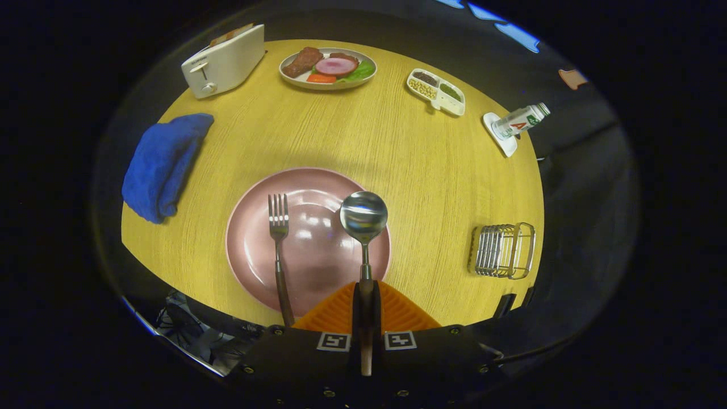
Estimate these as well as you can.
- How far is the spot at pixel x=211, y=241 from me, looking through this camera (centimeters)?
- It's about 22.2 cm away.
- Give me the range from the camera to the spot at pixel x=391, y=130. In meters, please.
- 0.353 m, roughly.
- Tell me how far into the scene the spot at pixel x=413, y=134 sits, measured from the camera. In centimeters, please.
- I'd estimate 36.4 cm.
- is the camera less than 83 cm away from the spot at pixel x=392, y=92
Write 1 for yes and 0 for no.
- 1
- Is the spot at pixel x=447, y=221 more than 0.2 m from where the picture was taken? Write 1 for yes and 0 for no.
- 1
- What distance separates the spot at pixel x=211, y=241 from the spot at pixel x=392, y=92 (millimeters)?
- It comes to 523 mm.
